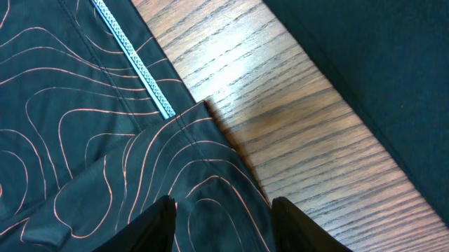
- The cloth located at column 95, row 157 would vanish from the frame earliest under a pan in which direction, right or left?
- Right.
- Would the part of the dark garment located at column 373, row 41 be in the half of this photo touching the neighbouring image if the neighbour went on the left?
- No.
